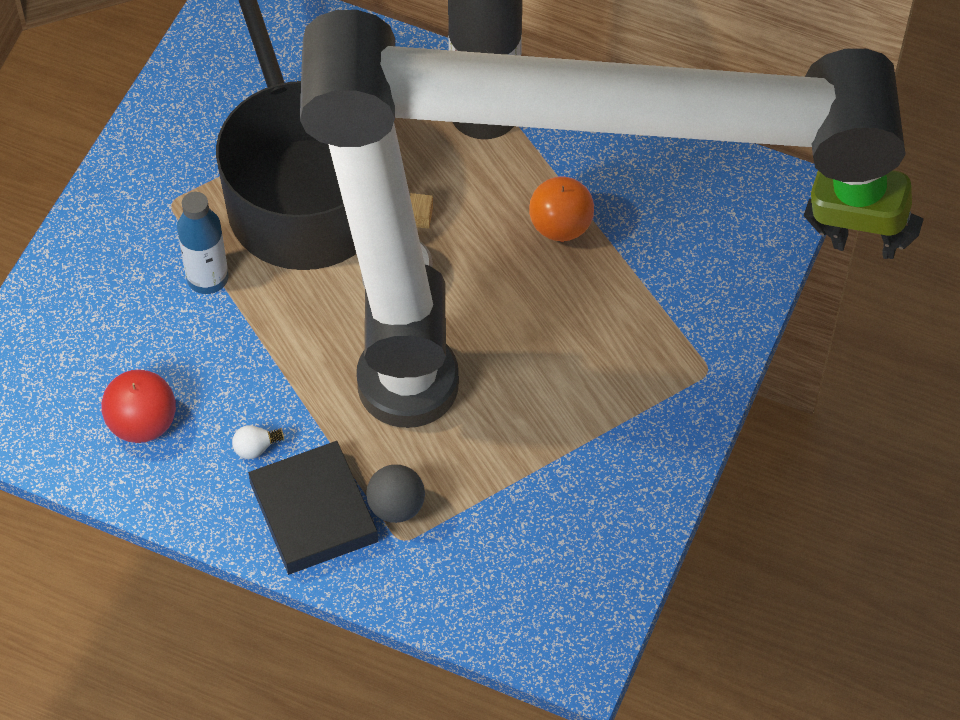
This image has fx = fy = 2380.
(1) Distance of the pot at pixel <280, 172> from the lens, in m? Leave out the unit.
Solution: 2.93
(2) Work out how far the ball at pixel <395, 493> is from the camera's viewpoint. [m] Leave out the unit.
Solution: 2.63
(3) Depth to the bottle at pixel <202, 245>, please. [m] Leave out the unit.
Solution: 2.75
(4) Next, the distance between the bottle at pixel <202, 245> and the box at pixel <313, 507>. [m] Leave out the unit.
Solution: 0.34
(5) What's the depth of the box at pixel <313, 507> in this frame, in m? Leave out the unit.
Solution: 2.66
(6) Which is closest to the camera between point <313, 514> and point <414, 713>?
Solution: point <313, 514>
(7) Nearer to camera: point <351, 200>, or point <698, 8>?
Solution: point <351, 200>
